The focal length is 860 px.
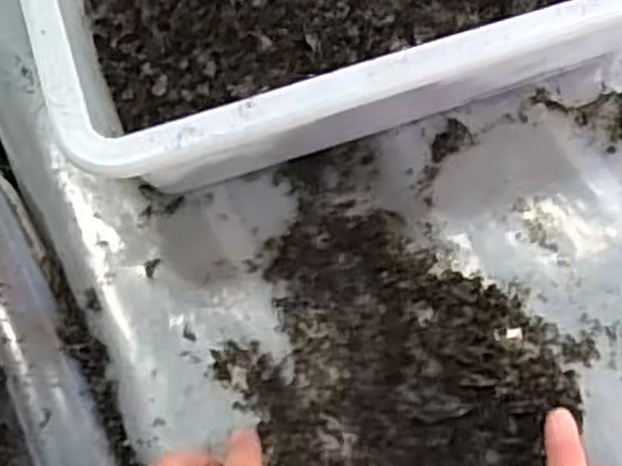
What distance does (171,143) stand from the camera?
0.378m

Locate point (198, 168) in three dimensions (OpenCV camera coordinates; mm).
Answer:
(-60, -36, 464)

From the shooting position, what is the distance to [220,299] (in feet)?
1.536

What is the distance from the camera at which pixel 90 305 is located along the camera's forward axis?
471mm

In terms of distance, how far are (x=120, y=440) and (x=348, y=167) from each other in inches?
7.46

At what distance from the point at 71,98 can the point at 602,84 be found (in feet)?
1.038

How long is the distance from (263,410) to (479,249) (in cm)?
14.3

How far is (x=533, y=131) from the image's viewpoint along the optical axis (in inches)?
19.59

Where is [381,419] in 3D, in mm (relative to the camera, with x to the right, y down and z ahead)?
(36, 92, 449)

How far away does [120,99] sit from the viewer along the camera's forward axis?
464mm

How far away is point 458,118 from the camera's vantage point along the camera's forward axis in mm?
501

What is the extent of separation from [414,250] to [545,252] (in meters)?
0.072

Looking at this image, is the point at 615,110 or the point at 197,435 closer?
the point at 197,435

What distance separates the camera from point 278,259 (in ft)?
1.552

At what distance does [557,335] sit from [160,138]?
0.762ft

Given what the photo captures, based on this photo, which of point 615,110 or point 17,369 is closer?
point 17,369

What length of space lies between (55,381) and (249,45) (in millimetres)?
200

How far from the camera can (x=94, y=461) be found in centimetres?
44.6

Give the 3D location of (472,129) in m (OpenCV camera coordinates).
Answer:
(0.096, -0.062, 0.498)

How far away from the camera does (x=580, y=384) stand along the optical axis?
45.1 cm
